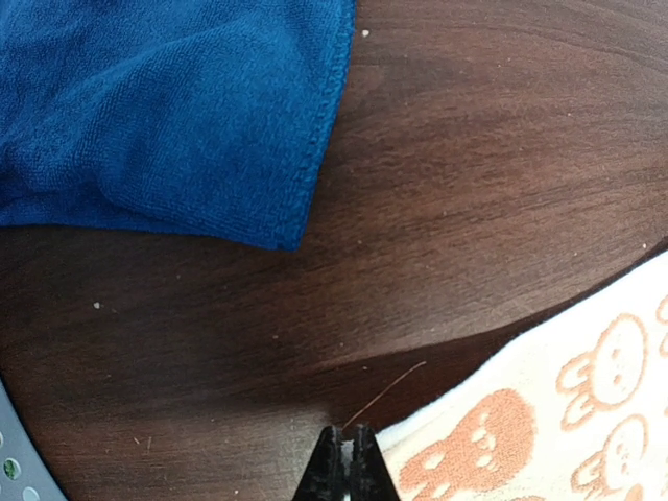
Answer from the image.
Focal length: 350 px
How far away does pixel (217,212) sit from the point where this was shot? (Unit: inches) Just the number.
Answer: 3.9
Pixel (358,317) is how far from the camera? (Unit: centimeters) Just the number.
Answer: 11.7
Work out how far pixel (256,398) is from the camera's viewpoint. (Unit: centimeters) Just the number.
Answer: 11.5
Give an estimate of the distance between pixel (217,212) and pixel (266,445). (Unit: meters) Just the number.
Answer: 0.085
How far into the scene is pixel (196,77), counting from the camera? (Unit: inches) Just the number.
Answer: 3.7
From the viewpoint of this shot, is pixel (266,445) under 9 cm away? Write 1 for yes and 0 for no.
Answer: 0
